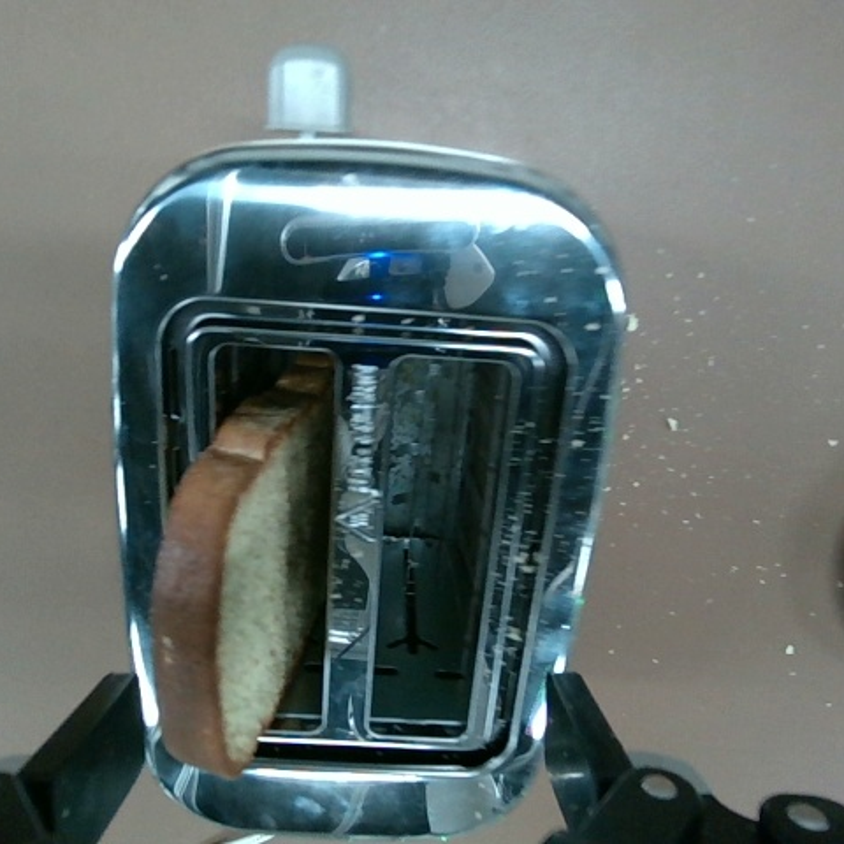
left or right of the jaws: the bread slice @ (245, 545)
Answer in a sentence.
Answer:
To line up with the bread slice @ (245, 545), the gripper must shift left.
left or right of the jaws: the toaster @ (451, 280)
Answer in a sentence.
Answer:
To line up with the toaster @ (451, 280), the gripper must shift right.
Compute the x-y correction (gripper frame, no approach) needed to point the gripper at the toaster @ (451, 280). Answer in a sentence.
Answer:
The sideways and vertical offset from the gripper's axis to the toaster @ (451, 280) is 2.7 centimetres to the right and 10.1 centimetres up.
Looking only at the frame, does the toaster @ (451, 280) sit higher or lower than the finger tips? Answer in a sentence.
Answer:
The toaster @ (451, 280) is higher in the frame.
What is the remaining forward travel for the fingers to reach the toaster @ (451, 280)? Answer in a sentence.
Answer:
Depth-wise, along the approach, the toaster @ (451, 280) lies in front of the fingers by 3.1 centimetres.
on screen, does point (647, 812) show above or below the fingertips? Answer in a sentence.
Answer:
Point (647, 812) appears below the fingertips in the image.
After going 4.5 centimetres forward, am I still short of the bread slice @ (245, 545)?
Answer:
nope
